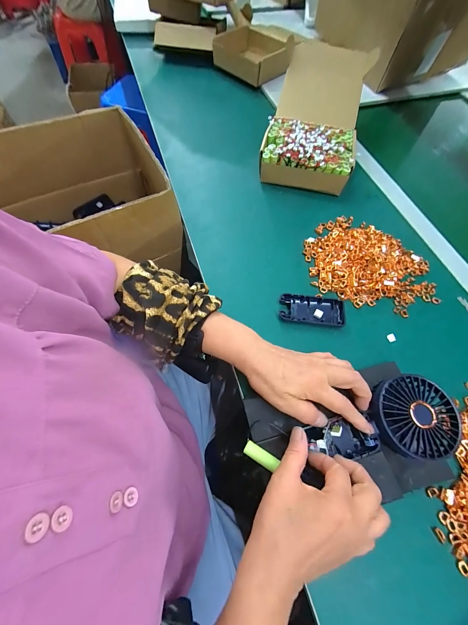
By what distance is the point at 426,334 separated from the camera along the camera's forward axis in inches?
14.61

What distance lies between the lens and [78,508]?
0.526ft

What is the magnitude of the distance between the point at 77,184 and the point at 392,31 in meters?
0.823

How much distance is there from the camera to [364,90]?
0.621 m

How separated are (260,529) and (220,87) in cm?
89.9

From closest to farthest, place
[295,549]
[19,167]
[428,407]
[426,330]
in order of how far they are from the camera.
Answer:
[295,549], [428,407], [426,330], [19,167]

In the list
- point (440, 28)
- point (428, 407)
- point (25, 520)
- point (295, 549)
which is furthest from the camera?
point (440, 28)

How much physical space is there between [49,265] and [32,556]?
18.4 cm

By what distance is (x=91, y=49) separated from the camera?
1574 millimetres

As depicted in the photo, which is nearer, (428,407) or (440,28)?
(428,407)

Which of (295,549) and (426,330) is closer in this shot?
(295,549)

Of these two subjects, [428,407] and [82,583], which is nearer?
[82,583]

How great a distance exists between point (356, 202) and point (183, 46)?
2.259 ft

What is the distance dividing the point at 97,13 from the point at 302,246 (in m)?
1.943

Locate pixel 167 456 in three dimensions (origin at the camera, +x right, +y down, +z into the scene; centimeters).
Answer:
(-6.8, 14.9, 26.0)

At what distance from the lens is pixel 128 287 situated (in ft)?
0.933

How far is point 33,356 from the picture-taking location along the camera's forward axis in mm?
162

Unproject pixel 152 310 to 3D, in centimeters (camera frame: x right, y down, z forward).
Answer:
(-9.1, -0.2, 28.2)

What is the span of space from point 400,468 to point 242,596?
212mm

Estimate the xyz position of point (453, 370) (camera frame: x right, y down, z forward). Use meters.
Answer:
(0.306, 0.081, 0.350)

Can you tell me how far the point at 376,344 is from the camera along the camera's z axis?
1.198 ft

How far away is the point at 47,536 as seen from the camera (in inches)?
5.55

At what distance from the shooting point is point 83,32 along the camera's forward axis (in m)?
1.506
